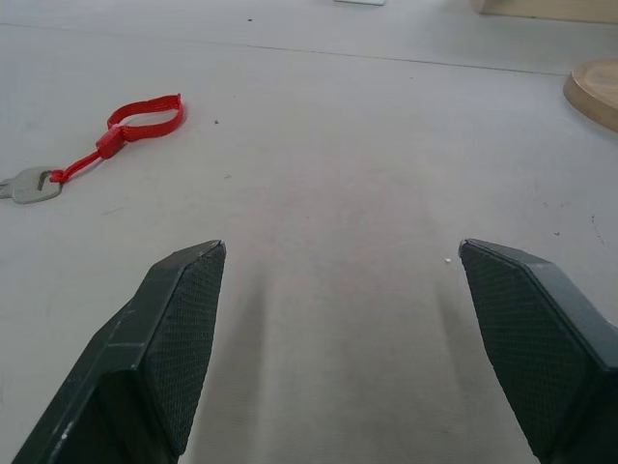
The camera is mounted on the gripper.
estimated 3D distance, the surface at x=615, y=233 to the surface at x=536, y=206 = 32 mm
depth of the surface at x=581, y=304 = 66 mm
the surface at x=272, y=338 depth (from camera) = 119 mm
